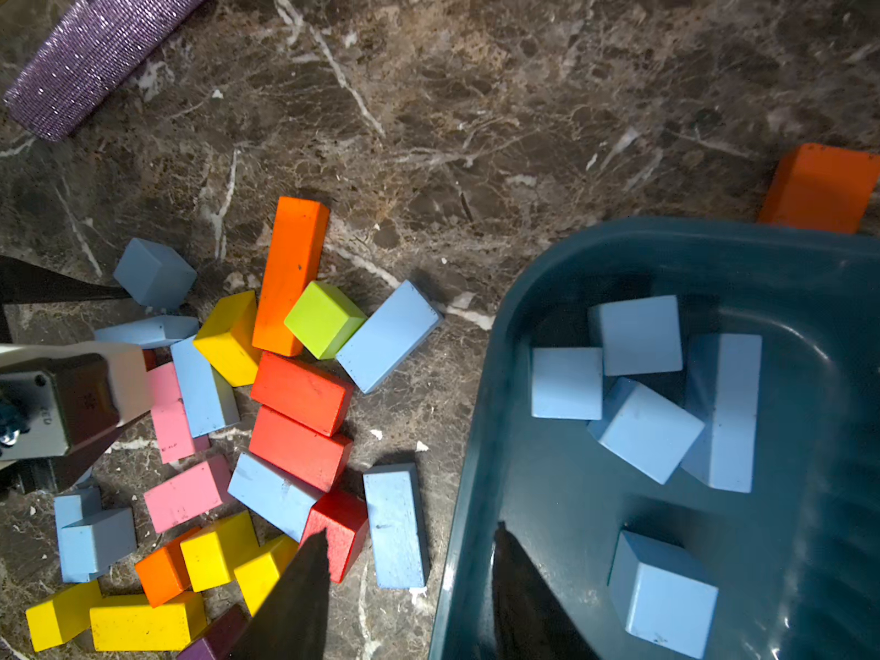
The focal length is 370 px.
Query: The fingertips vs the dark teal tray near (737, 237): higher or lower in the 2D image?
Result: Lower
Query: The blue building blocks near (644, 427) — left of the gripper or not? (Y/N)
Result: N
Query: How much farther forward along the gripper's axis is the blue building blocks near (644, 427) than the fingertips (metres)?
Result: Approximately 0.064 metres
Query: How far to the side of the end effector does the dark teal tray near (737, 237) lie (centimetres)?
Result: 10.9 centimetres to the right
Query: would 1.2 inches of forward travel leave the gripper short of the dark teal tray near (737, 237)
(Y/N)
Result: Y
